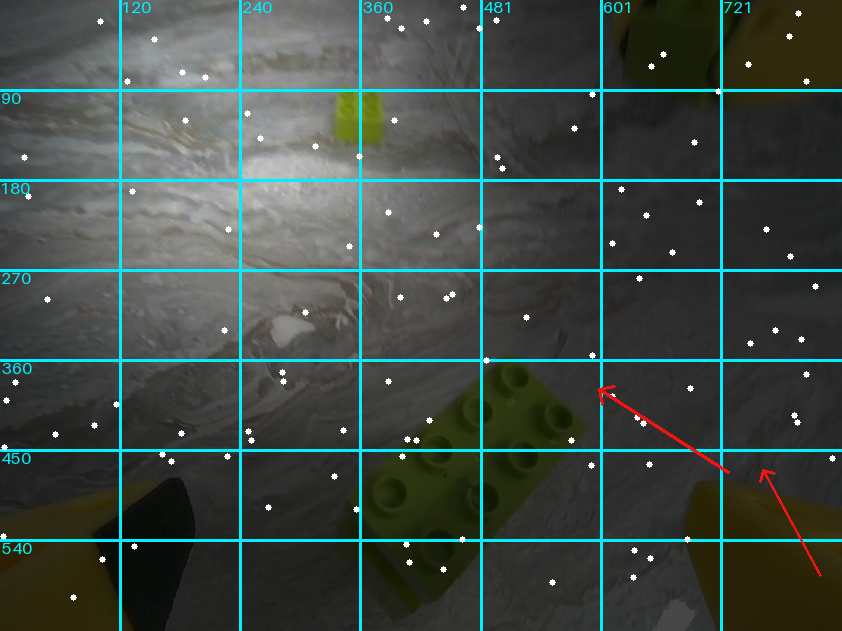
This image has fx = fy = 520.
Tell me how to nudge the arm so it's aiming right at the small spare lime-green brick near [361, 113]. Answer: Left: 1.9 inches, then up: 1.8 inches
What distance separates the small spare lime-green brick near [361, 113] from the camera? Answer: 13.6 inches
